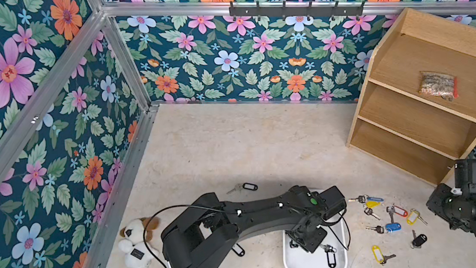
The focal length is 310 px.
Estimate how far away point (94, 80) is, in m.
0.959
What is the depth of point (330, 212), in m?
0.711
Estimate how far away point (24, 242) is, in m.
0.703
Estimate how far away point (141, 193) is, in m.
0.985
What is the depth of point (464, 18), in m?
0.991
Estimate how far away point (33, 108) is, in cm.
67.9
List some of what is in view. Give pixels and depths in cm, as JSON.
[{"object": "black tag key", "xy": [249, 186], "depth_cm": 99.4}, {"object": "red white tag key", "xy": [392, 209], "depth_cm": 94.4}, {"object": "yellow frame tag key", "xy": [381, 258], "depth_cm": 85.0}, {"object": "blue tag key", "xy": [395, 226], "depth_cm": 91.1}, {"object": "wooden shelf unit", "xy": [434, 83], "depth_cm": 79.9}, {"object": "clear bag of small items", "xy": [446, 86], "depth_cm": 78.7}]
